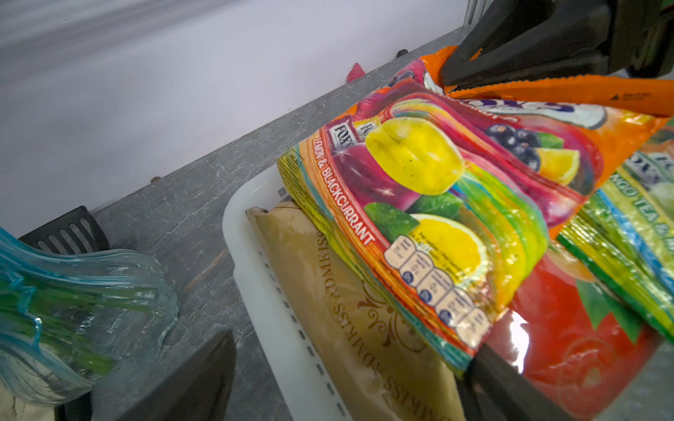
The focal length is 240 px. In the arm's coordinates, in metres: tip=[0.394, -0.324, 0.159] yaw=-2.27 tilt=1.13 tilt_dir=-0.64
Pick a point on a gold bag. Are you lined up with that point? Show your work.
Gold bag: pixel (346, 310)
Going straight down, the gripper lands at: (346, 351)
Gap right in the image ≈ 0.001 m
Gap up in the image ≈ 0.016 m
Image right, in the arm's axes = (cos(yaw), sin(yaw)) = (cos(-2.27), sin(-2.27)) = (-0.644, -0.765)
Image up, in the arm's axes = (-sin(yaw), cos(yaw)) = (0.765, -0.644)
Move = gap right × image right + gap up × image up = 0.001 × (-0.644, -0.765) + 0.016 × (0.765, -0.644) = (0.012, -0.011) m
Goal = tip + move = (0.394, -0.324) + (0.012, -0.011) = (0.406, -0.335) m
Distance to move = √(0.012² + (-0.011)²) = 0.016 m
Lined up (within 0.02 m)? 0.016 < 0.02, so yes
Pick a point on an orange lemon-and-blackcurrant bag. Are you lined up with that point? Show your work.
Orange lemon-and-blackcurrant bag: pixel (420, 205)
Going straight down, the gripper lands at: (346, 351)
Gap right in the image ≈ 0.035 m
Gap up in the image ≈ 0.040 m
Image right, in the arm's axes = (cos(yaw), sin(yaw)) = (cos(-2.27), sin(-2.27)) = (-0.644, -0.765)
Image up, in the arm's axes = (-sin(yaw), cos(yaw)) = (0.765, -0.644)
Move = gap right × image right + gap up × image up = 0.035 × (-0.644, -0.765) + 0.040 × (0.765, -0.644) = (0.008, -0.053) m
Goal = tip + move = (0.394, -0.324) + (0.008, -0.053) = (0.402, -0.377) m
Distance to move = √(0.008² + (-0.053)²) = 0.054 m
Lined up (within 0.02 m)? 0.054 ≥ 0.02, so no
